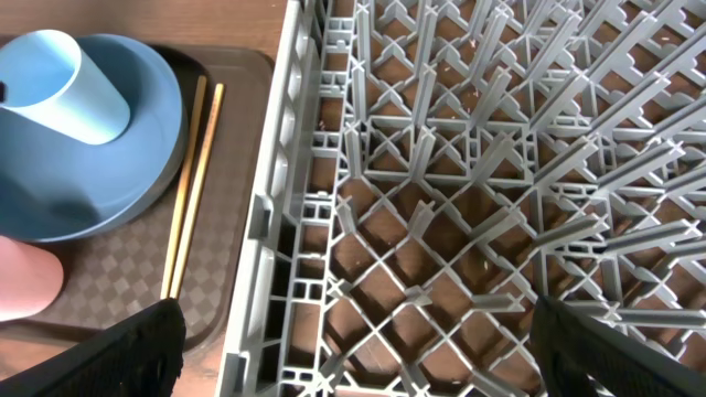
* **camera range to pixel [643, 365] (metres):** 0.061
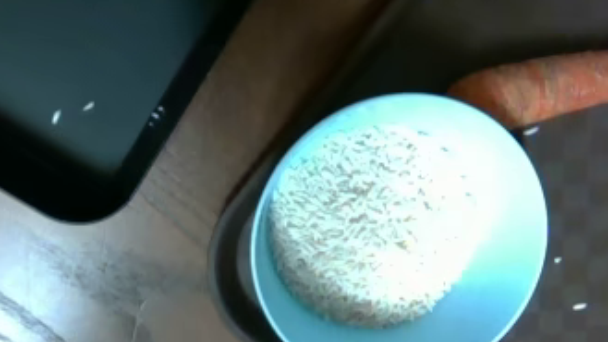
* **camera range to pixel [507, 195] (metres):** 0.271
